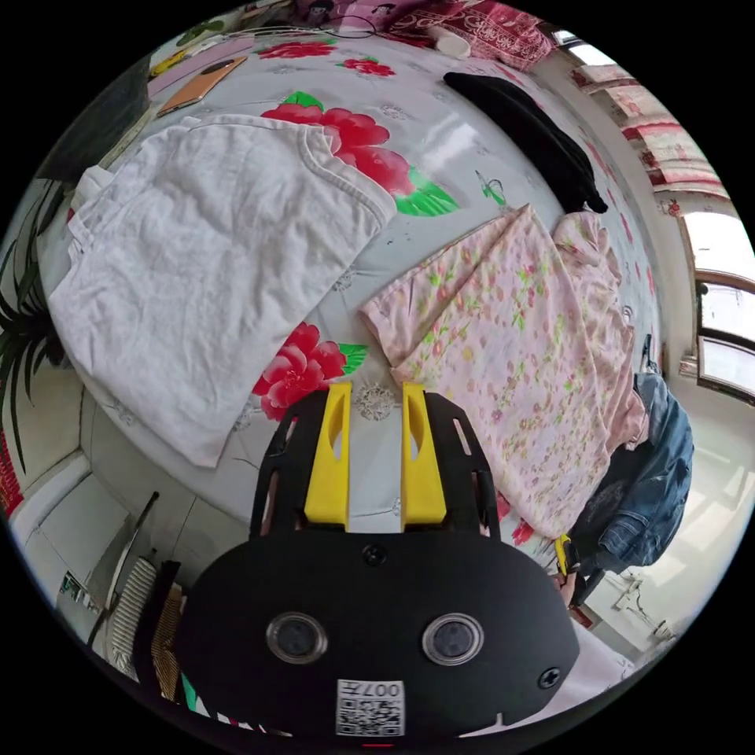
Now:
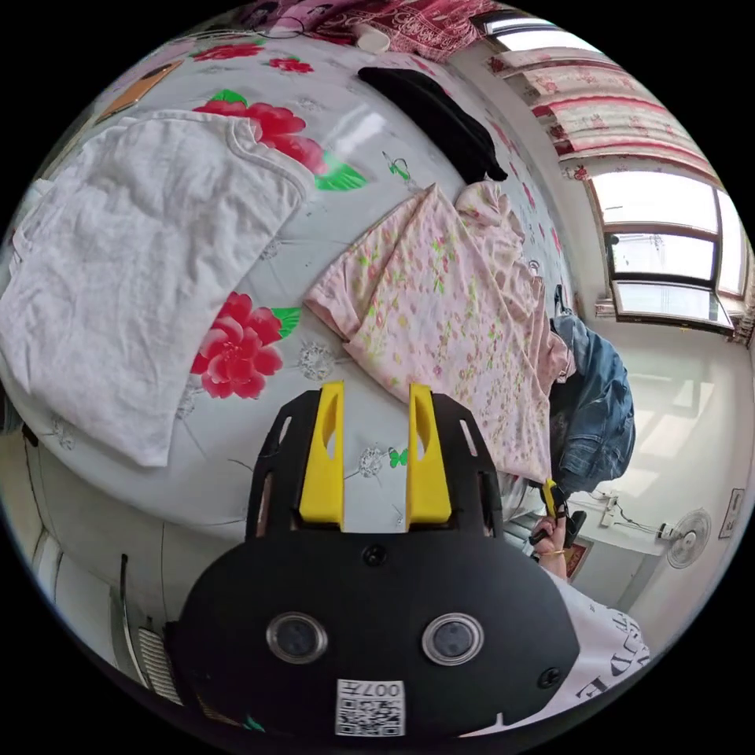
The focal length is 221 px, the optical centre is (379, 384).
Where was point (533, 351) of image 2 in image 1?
[609, 410]
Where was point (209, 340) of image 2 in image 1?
[273, 366]
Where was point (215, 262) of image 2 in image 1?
[281, 296]
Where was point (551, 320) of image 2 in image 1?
[635, 376]
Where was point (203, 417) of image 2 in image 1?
[257, 434]
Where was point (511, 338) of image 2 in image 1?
[590, 393]
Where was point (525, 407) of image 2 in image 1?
[584, 468]
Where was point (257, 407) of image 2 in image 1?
hidden
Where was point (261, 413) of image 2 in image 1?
hidden
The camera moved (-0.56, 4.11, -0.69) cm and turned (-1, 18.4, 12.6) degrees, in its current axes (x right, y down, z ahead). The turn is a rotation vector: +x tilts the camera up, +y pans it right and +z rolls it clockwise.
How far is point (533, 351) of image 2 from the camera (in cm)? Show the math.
In image 1: (609, 410)
Lens distortion: too large to triangulate
Depth by eye ~ 54.0 cm
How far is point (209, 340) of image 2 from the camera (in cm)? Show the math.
In image 1: (273, 366)
Lens distortion: too large to triangulate
Depth by eye ~ 13.9 cm
